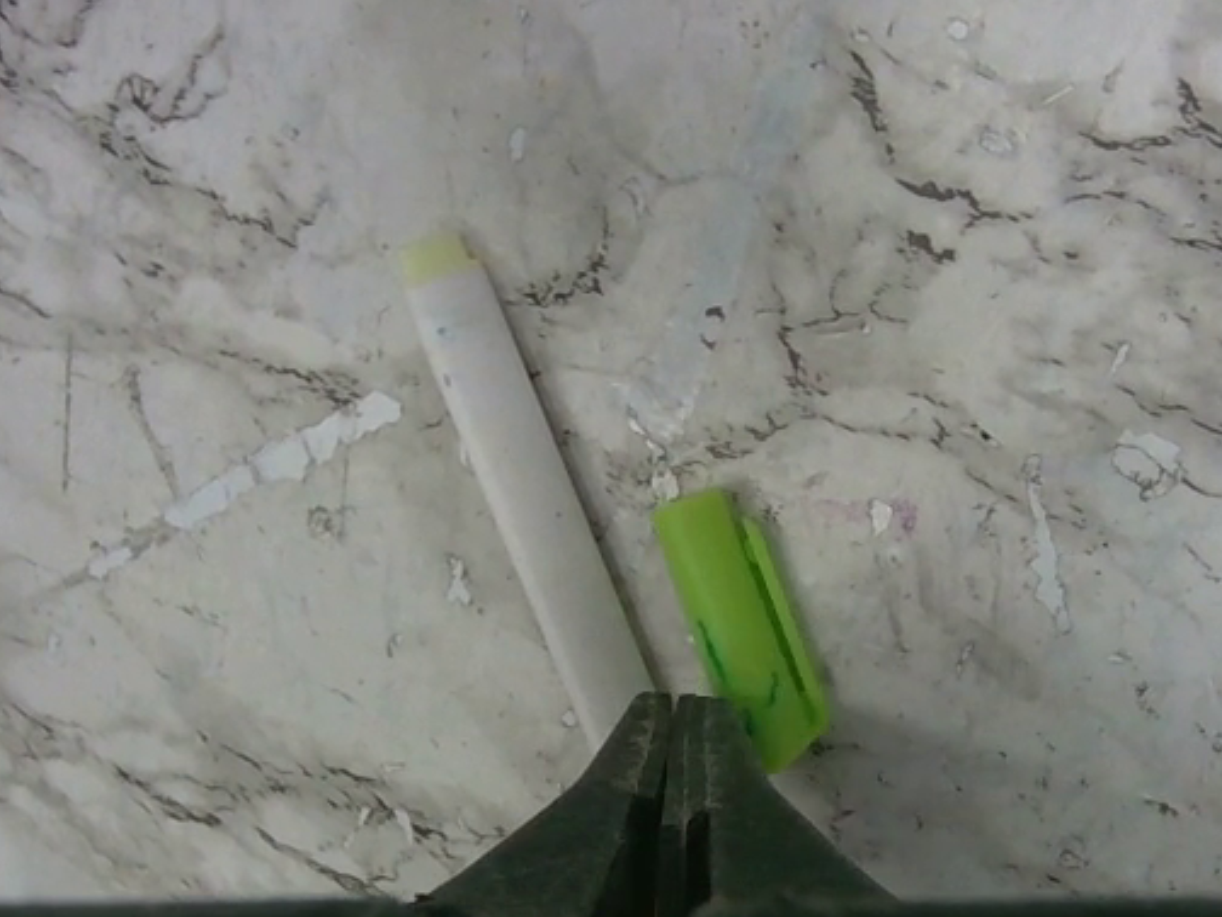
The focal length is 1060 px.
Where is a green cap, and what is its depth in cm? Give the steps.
Pixel: (762, 678)
Endpoints: (692, 493), (794, 758)
Span in pixels = sqrt((794 - 692)^2 + (758 - 493)^2) = 284 px
Physical span: about 4.1 cm
Depth = focal length * physical span / span in pixels = 1060 * 4.1 / 284 = 15.3 cm
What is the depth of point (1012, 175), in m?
0.129
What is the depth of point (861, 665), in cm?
15.2
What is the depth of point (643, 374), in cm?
15.5
